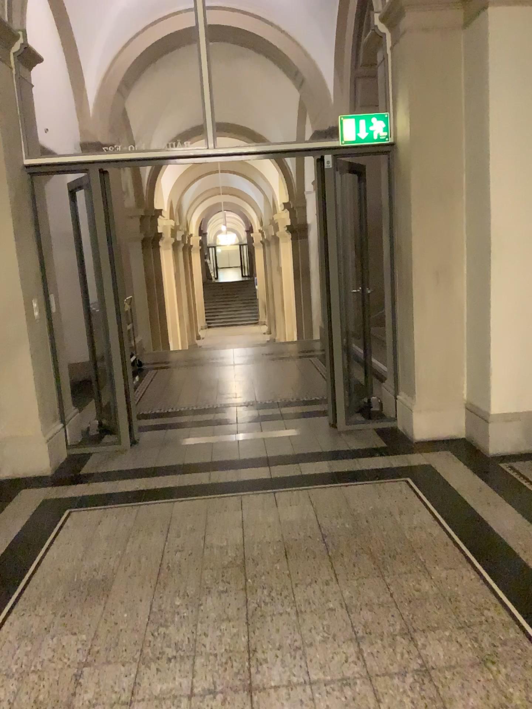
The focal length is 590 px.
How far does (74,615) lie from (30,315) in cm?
225

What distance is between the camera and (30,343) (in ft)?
13.4

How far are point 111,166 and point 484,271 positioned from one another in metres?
2.72

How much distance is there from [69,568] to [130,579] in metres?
0.36

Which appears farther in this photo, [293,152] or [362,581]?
[293,152]

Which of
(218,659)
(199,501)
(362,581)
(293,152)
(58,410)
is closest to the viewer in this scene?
(218,659)

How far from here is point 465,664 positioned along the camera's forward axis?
6.64ft

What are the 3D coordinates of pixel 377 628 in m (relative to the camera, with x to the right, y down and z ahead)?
(0.42, 1.05, 2.24)

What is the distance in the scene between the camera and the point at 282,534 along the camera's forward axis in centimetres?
304

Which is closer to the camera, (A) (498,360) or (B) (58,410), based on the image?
(A) (498,360)

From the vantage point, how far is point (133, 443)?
15.3ft

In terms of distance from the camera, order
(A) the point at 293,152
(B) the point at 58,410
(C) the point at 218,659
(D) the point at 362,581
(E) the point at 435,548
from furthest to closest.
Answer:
(B) the point at 58,410 → (A) the point at 293,152 → (E) the point at 435,548 → (D) the point at 362,581 → (C) the point at 218,659

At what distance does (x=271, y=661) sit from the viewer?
6.90ft

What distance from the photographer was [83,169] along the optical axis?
427 cm

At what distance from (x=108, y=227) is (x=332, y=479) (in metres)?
2.47

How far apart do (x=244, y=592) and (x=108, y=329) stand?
2540 mm

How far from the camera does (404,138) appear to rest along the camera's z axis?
401 cm

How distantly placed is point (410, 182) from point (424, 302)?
843 millimetres

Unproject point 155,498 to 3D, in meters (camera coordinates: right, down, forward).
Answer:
(-0.69, 0.90, 3.61)

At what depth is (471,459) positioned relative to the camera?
12.7 ft

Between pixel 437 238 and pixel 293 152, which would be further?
pixel 293 152

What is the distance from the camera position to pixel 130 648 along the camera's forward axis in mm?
2223

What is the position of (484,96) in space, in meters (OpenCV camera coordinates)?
(1.36, -1.59, 3.67)
